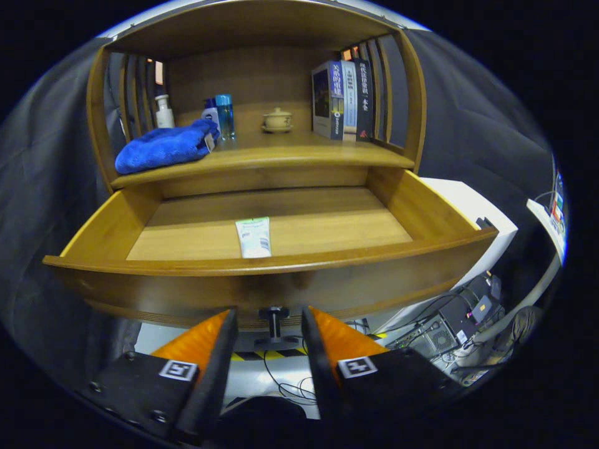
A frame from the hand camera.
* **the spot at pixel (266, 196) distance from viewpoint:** 43.3 cm
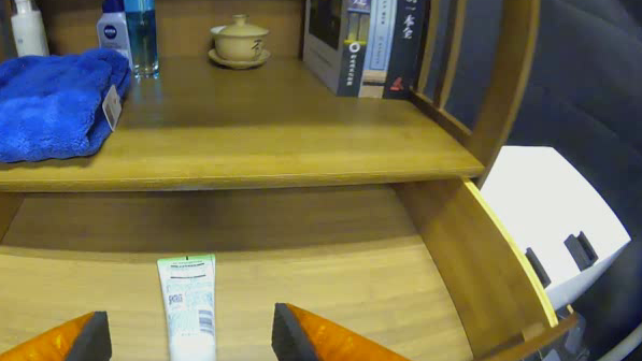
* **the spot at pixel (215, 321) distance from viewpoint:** 28.8 cm
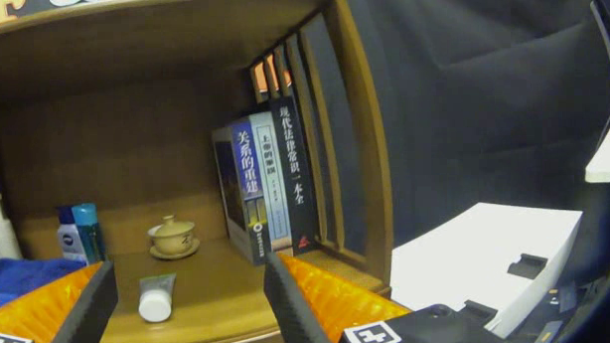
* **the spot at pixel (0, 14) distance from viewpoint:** 64.5 cm
